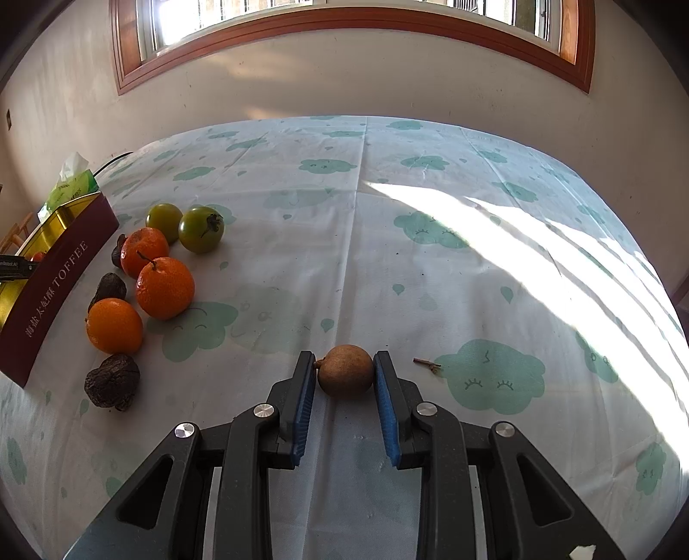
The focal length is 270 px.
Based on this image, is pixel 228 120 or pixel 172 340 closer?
pixel 172 340

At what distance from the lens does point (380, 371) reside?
0.101 metres

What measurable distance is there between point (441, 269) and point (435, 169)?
0.173 metres

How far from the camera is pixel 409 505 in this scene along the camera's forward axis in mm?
84

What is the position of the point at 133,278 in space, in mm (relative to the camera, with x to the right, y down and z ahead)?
(-160, -11, 157)

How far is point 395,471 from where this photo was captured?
0.312 feet

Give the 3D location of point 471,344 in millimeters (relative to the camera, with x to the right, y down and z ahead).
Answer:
(72, 29, 133)

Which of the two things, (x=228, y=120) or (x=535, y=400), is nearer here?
(x=535, y=400)

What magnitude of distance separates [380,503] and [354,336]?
0.282ft

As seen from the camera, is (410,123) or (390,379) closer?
(390,379)

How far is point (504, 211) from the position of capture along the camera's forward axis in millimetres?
220

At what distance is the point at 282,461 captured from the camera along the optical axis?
2.43 inches

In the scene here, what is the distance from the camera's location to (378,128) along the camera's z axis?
1.252ft

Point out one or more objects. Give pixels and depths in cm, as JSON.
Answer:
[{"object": "small twig", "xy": [428, 364], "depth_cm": 12.8}, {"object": "small brown round fruit", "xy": [346, 376], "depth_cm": 10.3}]

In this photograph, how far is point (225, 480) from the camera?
4.6 cm

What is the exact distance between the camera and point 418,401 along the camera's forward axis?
8.2cm

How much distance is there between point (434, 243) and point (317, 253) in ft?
0.285

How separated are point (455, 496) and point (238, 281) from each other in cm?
16.4
